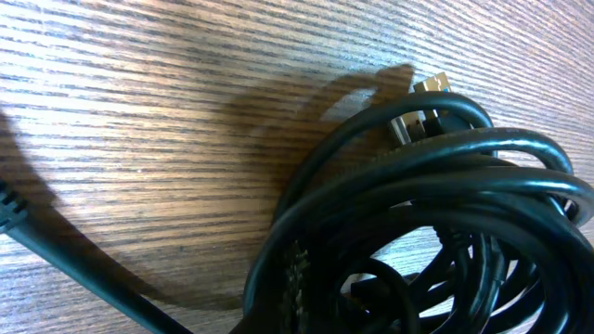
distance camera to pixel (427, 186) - 0.071 m
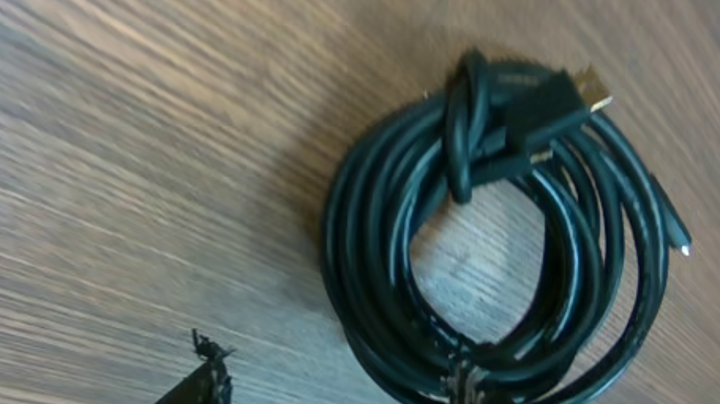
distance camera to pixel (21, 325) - 0.128 m
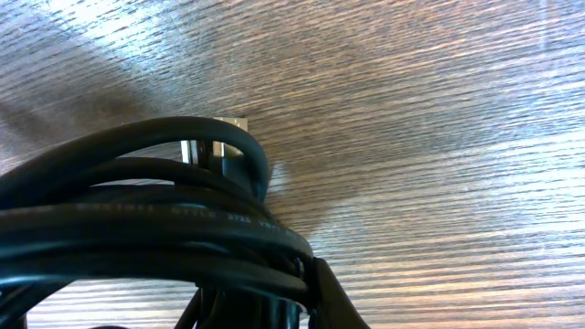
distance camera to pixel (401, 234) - 0.113 m
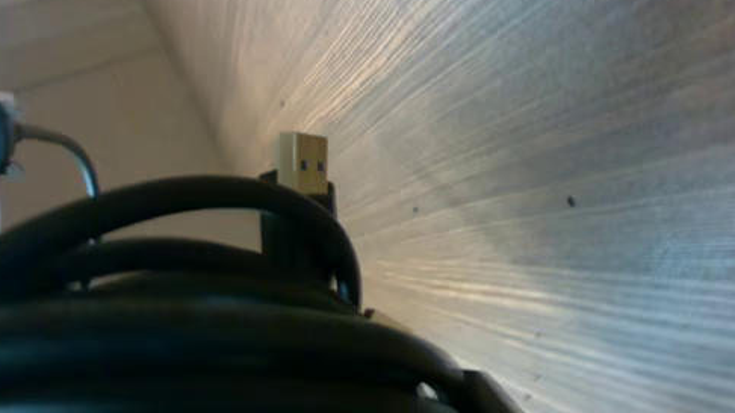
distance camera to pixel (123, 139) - 0.754 m
